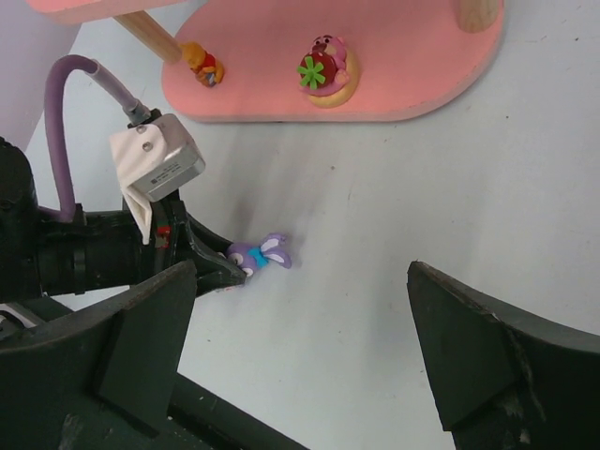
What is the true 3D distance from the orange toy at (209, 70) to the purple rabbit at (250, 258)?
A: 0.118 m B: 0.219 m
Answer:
B
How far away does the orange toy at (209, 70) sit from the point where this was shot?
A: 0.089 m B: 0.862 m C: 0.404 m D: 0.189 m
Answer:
C
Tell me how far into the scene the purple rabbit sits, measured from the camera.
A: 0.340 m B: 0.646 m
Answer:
A
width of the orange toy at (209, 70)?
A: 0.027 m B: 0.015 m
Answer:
A
